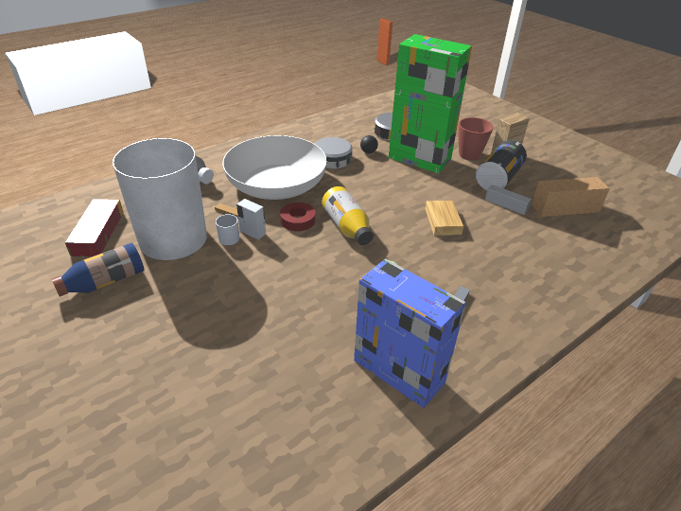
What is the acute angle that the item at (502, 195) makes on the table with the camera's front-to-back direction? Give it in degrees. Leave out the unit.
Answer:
55
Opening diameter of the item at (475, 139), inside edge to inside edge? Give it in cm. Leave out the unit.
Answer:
6.8
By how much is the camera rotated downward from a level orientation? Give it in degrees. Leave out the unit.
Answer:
40
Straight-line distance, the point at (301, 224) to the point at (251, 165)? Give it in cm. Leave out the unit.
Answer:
24.1
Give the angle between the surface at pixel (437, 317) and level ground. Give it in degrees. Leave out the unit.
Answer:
1
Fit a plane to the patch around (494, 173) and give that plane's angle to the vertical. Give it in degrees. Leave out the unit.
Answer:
0
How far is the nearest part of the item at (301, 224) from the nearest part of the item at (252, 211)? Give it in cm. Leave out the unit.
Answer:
3.7
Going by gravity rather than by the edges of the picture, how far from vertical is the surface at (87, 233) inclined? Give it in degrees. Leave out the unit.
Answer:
90
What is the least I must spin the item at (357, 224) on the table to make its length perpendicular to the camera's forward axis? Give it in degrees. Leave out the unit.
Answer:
66
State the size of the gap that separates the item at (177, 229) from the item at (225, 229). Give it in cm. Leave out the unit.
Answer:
2.0
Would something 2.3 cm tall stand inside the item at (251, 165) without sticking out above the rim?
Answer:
yes
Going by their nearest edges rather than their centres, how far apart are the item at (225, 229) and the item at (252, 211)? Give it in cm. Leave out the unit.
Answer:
0.8
